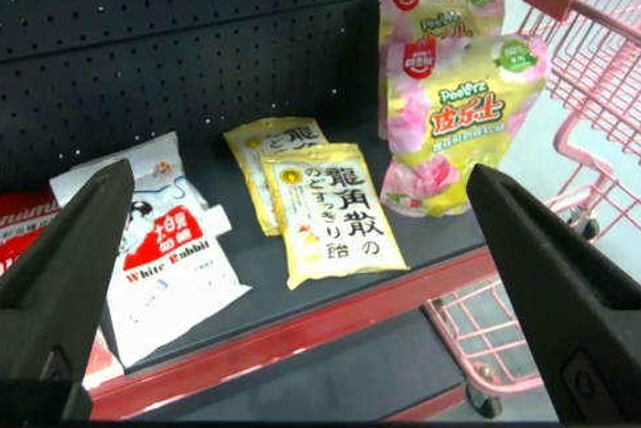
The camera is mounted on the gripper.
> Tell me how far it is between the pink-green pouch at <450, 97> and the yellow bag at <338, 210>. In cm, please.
16.6
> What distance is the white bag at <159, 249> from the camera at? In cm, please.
43.6
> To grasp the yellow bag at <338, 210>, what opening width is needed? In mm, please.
119
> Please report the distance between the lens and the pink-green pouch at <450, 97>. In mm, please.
437
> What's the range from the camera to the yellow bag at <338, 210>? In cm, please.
49.4
